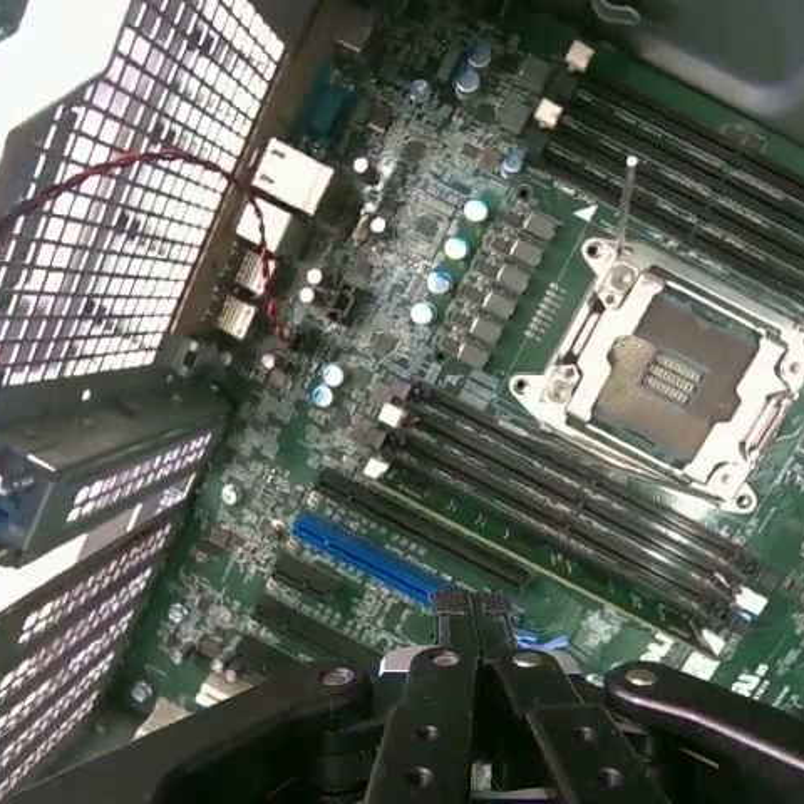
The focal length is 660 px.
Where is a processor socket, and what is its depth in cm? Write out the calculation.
Location: (674, 377)
Endpoints: (574, 322), (775, 431)
Apparent size = √((775 − 574)² + (431 − 322)²) = 229 px
True size ≈ 8.5 cm
Distance = focal length × true size / apparent size = 660 × 8.5 / 229 = 24.5 cm
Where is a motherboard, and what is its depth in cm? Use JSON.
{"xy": [674, 419], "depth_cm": 24.7}
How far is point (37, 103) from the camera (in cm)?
10.8
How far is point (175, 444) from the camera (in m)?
0.22
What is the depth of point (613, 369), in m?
0.25
